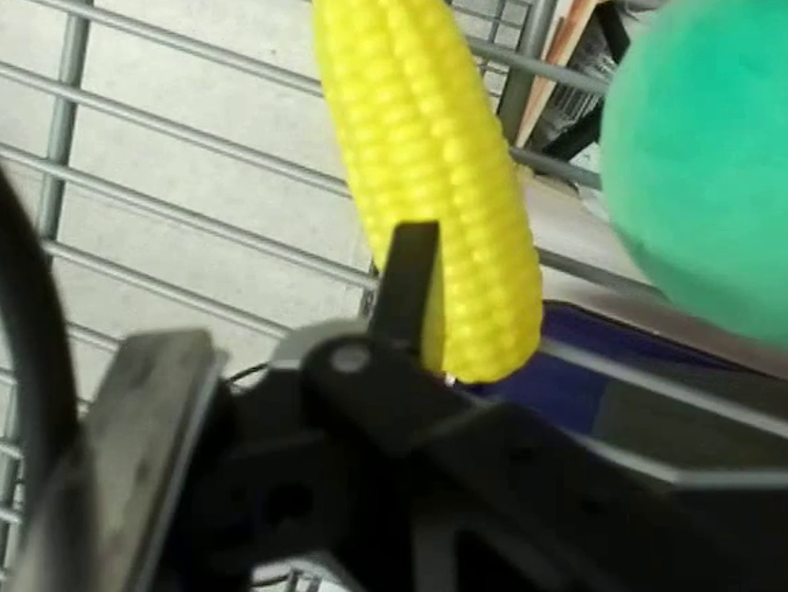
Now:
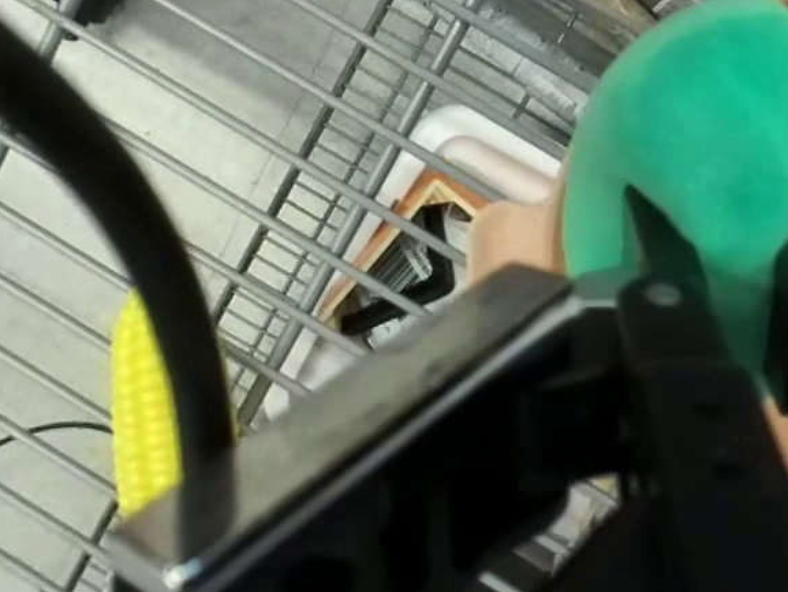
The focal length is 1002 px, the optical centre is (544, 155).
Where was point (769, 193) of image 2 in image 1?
moved
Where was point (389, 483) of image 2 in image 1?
on the gripper
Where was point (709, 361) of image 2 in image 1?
on the gripper
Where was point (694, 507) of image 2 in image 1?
on the gripper
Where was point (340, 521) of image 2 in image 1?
on the gripper
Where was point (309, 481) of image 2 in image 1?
on the gripper
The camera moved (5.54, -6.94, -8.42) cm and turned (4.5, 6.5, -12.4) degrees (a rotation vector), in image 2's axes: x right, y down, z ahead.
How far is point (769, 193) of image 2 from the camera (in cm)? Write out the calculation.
Same point in image 1: it moved, so can't triangulate
Estimated depth ~ 15.4 cm
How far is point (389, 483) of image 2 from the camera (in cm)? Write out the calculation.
Same point in image 1: it moves with the camera, so can't triangulate
Estimated depth ~ 9.7 cm
